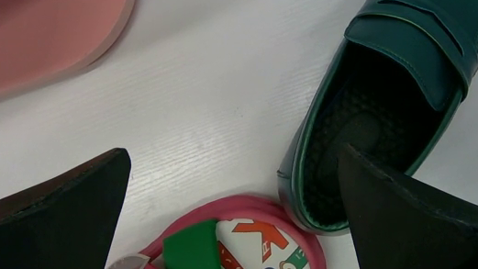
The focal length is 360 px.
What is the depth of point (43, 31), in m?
0.33
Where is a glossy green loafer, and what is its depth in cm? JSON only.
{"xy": [393, 89], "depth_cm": 26.9}
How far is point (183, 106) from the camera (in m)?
0.33
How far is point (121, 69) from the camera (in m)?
0.34
